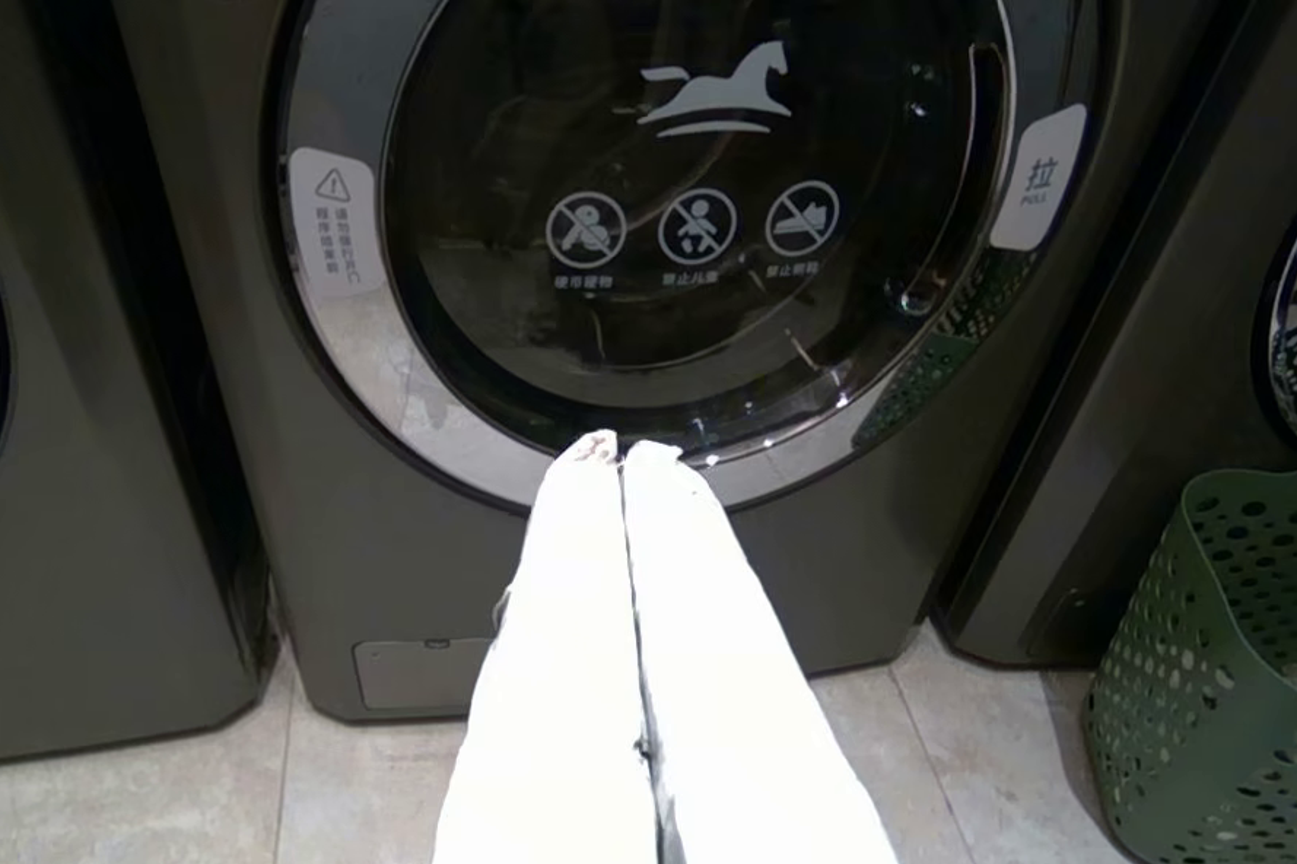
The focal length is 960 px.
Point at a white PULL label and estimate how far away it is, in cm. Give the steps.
Pixel: (333, 180)
Edges: (327, 152), (344, 297)
Size in pixels = √((344 - 327)² + (297 - 152)²) = 146 px
True size ≈ 9.1 cm
Depth = focal length × true size / size in pixels = 960 × 9.1 / 146 = 59.8 cm
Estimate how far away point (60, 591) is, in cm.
81.3
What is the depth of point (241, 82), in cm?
53.6
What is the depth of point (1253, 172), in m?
0.658
